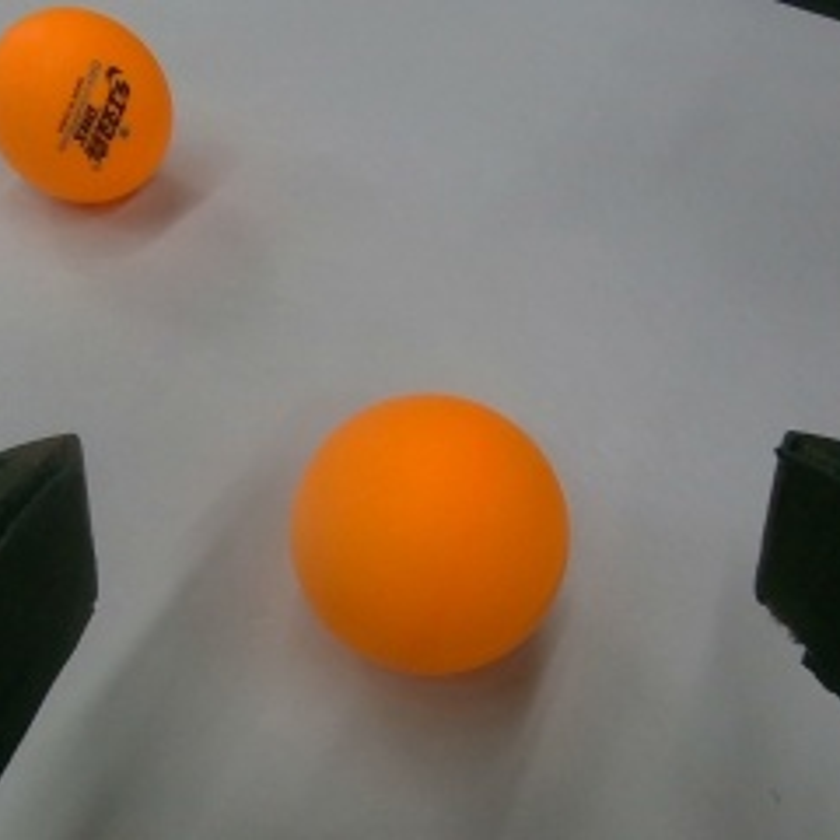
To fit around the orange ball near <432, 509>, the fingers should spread 0.04 m.
